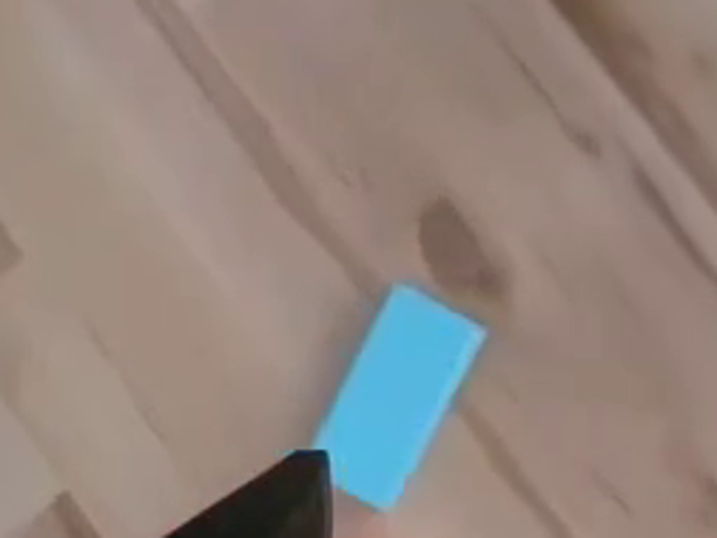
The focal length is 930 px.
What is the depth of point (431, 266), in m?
0.278
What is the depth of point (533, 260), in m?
0.271
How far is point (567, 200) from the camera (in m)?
0.268
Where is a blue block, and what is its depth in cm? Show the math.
Position in the image: (422, 343)
Edge pixels: (346, 489), (442, 305)
Apparent span = sqrt((442 - 346)^2 + (489 - 305)^2) = 208 px
True span: about 6.1 cm
Distance = focal length * true span / apparent span = 930 * 6.1 / 208 = 27.3 cm
